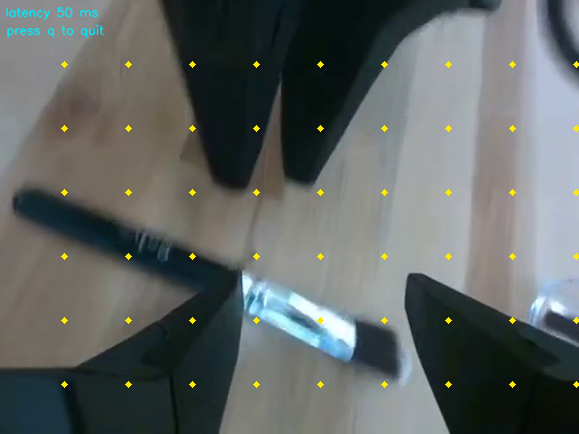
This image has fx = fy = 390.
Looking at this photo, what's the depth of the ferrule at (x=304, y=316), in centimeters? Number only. 13.2
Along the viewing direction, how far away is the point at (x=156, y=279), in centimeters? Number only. 11.8
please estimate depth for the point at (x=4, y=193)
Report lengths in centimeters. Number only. 10.8
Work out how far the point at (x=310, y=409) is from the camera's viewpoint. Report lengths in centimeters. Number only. 12.5
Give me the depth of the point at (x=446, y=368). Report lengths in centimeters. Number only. 8.3
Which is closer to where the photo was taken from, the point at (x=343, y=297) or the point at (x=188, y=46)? point at (x=188, y=46)
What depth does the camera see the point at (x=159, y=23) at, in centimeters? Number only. 14.3
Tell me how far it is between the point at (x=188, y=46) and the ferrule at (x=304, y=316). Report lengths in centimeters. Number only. 8.9
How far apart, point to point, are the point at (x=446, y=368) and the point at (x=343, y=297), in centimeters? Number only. 6.0
